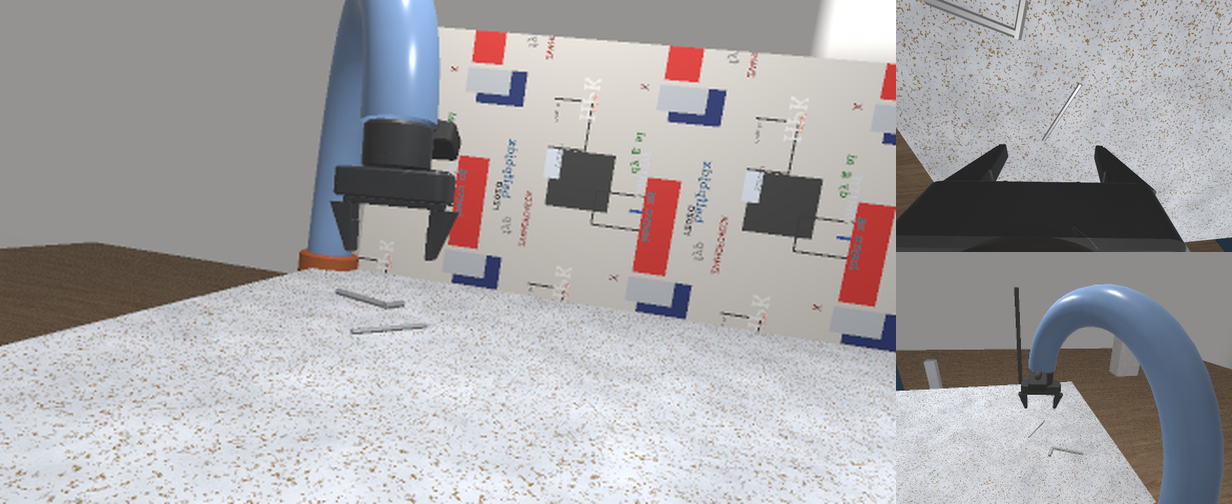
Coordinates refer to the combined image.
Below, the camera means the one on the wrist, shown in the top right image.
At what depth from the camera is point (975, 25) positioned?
14.1 centimetres

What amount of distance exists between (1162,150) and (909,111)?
12.59 inches

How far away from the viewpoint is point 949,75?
0.523 ft

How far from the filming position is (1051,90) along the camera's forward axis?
0.559 feet

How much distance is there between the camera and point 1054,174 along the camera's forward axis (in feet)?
0.74

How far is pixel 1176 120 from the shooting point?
0.19 meters

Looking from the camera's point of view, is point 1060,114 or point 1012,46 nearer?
point 1012,46

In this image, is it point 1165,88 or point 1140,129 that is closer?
point 1165,88

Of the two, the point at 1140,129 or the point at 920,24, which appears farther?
the point at 1140,129

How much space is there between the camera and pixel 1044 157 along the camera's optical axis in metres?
0.21

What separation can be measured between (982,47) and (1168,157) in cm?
27.0

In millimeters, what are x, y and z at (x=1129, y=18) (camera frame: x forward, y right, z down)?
(143, 61, -100)

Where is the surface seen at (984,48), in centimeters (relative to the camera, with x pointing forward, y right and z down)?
(14.9, -7.7, -7.6)

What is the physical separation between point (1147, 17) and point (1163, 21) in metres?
0.02

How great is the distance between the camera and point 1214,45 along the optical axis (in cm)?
15.6

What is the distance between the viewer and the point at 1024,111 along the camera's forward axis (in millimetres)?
180

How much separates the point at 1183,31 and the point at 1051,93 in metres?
0.14

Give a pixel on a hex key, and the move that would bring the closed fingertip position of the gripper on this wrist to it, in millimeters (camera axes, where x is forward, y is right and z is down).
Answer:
(985, 20), offset (10, -58, -113)
